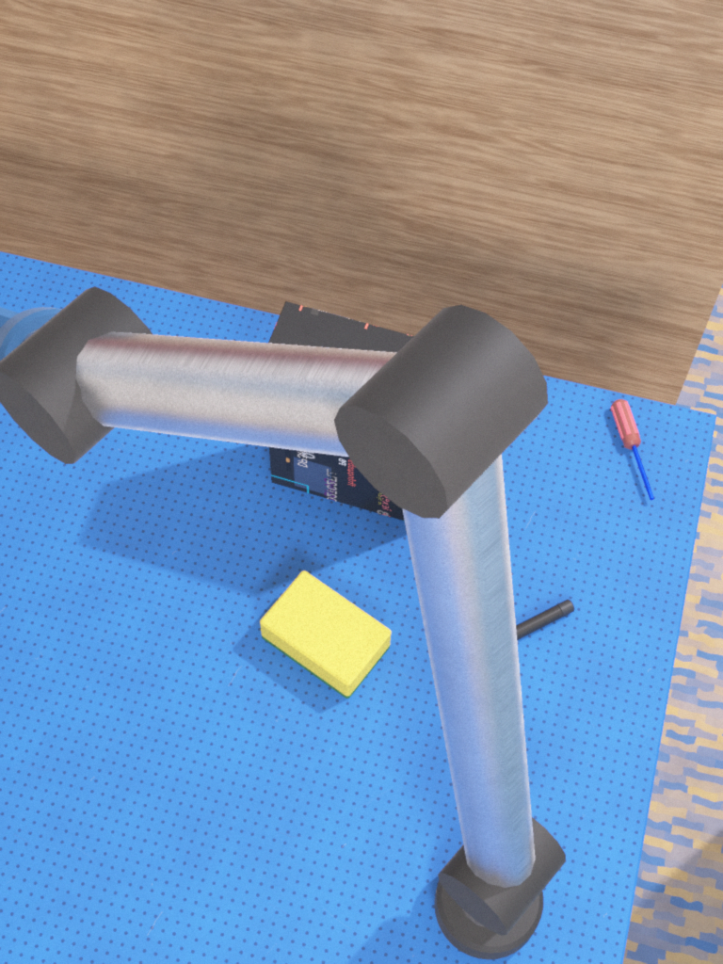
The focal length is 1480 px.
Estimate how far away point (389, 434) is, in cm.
63.6
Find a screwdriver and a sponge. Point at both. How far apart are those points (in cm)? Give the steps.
Screwdriver: at (629, 435), depth ≈ 142.7 cm
Sponge: at (325, 634), depth ≈ 130.1 cm
Offset across the image ≈ 34.0 cm
Depth offset = 142.7 − 130.1 = 12.6 cm
Total distance = √(offset across the image² + depth offset²) = √(34.0² + 12.6²) = 36.3 cm
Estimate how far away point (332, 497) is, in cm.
140.0
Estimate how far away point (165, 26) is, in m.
1.674
